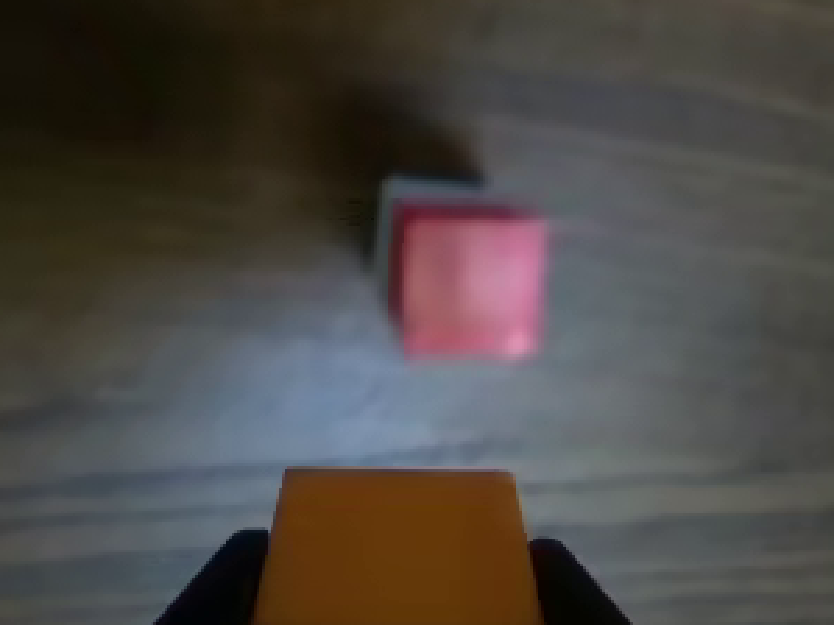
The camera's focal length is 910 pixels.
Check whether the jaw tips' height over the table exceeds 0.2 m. no
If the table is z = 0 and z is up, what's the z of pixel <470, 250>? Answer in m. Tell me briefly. Its height is 0.057 m.
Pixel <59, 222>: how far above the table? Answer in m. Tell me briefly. It's 0.000 m up.
